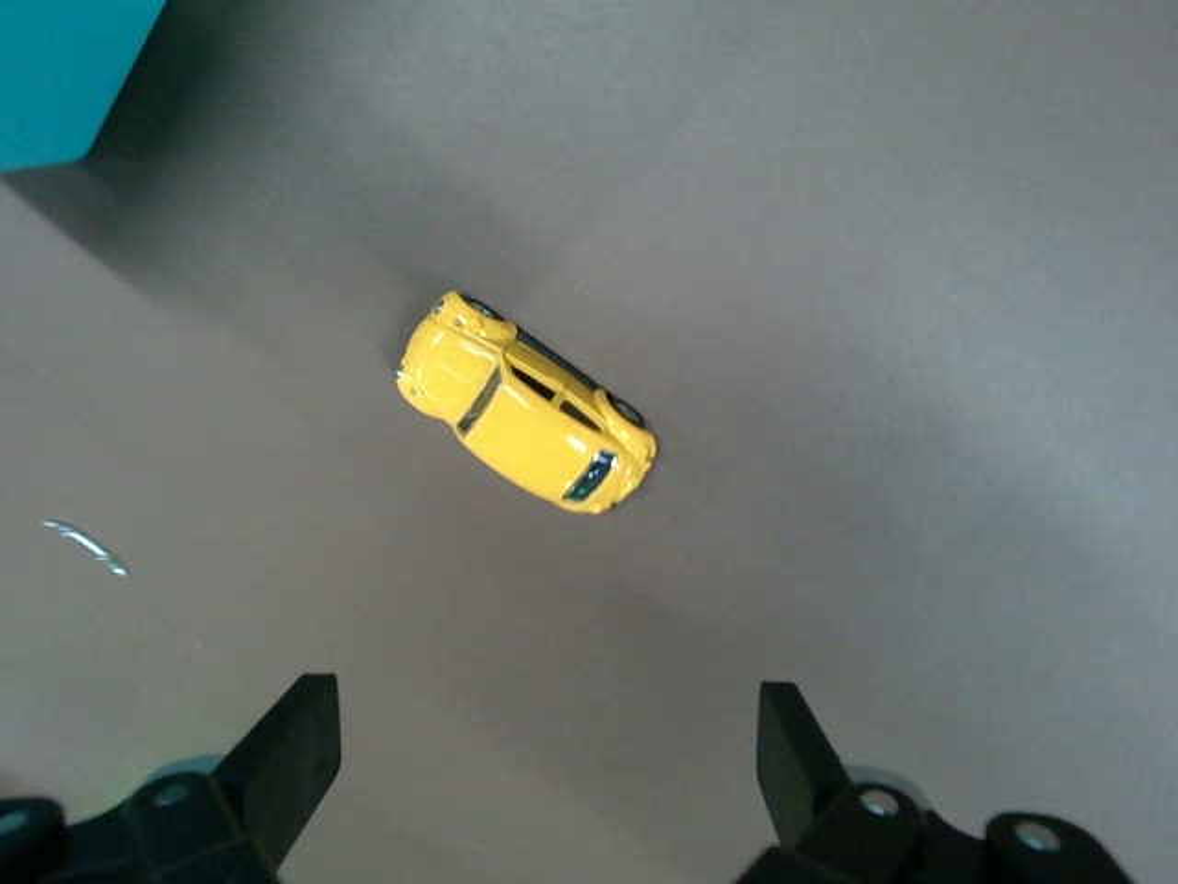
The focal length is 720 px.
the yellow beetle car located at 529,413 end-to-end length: 104 mm.
